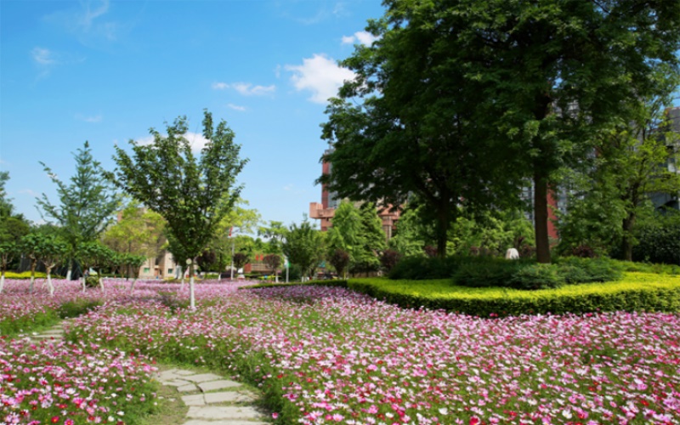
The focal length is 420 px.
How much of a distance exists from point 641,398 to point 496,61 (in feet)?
34.5

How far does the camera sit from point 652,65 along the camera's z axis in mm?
12102

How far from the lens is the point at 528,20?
39.4 ft

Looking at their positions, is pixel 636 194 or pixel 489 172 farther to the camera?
pixel 636 194

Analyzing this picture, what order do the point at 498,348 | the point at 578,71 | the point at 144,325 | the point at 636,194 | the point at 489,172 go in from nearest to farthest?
the point at 498,348 < the point at 144,325 < the point at 578,71 < the point at 489,172 < the point at 636,194

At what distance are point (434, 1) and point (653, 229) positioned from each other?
20.6 meters

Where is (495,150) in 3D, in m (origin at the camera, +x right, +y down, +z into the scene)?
(4.47, -1.76, 11.95)

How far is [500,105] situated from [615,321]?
5.93 meters

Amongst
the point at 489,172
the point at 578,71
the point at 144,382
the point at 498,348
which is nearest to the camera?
the point at 144,382

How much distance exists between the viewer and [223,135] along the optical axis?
39.8ft

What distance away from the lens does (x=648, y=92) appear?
12.3 m

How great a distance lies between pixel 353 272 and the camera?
41.7 meters

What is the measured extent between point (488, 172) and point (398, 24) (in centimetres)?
677

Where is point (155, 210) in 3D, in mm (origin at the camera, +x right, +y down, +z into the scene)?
(-5173, -60, 11727)

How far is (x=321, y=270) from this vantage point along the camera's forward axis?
54375mm

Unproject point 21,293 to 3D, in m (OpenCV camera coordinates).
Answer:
(-11.48, 2.93, 15.05)

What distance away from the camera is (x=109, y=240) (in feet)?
109

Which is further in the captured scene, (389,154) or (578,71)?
(389,154)

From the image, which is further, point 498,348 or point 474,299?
point 474,299

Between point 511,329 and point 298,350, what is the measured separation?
4362 millimetres

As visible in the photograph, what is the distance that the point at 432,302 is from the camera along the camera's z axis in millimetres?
10344

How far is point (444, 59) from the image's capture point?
1330 centimetres

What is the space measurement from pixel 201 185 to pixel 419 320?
737cm
